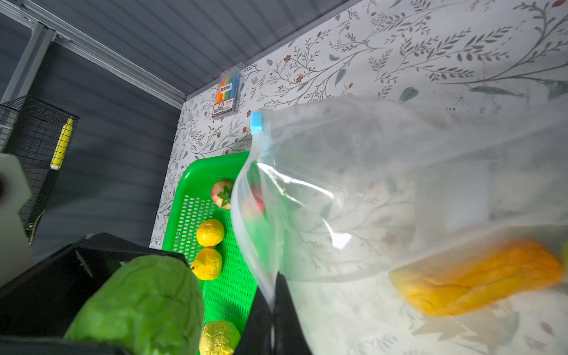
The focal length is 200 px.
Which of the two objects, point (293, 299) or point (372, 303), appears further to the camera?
point (293, 299)

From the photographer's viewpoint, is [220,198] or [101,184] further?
[101,184]

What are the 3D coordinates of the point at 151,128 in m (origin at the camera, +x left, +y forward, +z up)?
(0.446, 0.725, 0.152)

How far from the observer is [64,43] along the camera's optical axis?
1.841 ft

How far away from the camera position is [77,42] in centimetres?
56.9

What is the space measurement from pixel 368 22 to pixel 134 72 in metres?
0.722

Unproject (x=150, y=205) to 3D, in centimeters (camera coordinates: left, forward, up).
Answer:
(43.5, 70.7, -10.9)

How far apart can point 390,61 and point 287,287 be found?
1.132 feet

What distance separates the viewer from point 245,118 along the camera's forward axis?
49.8 cm

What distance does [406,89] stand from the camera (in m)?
0.280

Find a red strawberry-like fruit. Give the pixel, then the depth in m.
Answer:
(221, 193), 0.386 m

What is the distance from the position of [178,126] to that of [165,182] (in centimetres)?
19.9

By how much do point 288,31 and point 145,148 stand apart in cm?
58.8

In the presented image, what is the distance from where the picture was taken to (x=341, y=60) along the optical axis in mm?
360

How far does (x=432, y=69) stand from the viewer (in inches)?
10.43

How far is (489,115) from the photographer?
219 millimetres

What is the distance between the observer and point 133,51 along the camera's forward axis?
0.618 meters

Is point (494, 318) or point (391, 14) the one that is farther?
point (391, 14)
